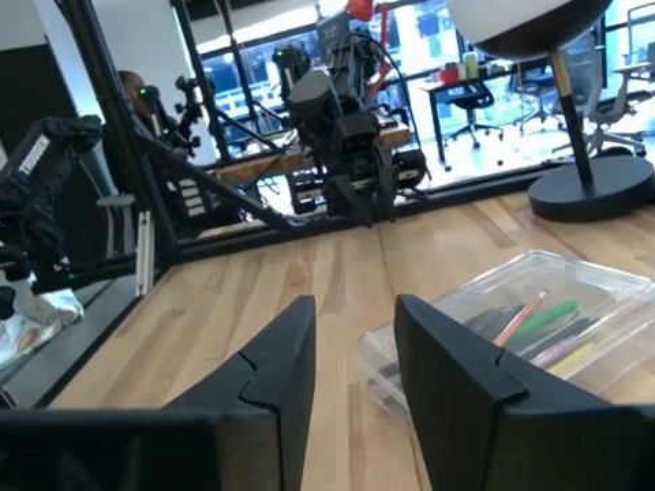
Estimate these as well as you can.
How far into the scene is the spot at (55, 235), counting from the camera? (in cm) Depth: 82.0 cm.
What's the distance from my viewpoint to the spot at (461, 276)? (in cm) The camera is 51.7 cm from the spot at (461, 276).
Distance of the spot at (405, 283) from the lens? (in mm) Close to 535 mm.
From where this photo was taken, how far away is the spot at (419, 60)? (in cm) Its depth is about 397.5 cm.
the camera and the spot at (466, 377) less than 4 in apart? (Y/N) Y.
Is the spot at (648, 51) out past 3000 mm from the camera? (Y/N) Y.
